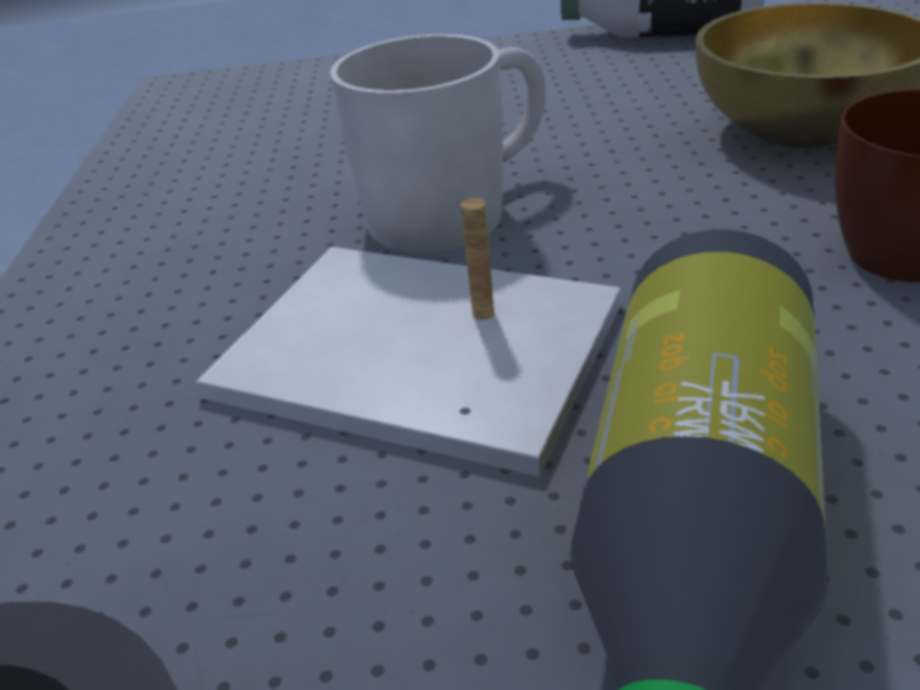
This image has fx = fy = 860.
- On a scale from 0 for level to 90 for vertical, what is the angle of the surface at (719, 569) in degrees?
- around 31 deg
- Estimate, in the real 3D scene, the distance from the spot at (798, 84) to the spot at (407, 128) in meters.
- around 0.19 m
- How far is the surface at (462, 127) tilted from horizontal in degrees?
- around 89 deg
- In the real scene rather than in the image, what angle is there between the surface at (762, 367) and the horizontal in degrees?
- around 25 deg
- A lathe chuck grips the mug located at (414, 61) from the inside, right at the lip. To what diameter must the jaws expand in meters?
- around 0.07 m
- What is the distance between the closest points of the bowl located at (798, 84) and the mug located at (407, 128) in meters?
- around 0.09 m
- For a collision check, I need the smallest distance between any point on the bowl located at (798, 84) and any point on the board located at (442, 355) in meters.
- around 0.15 m
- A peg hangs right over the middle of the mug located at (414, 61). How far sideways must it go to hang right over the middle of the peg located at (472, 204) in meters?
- around 0.11 m
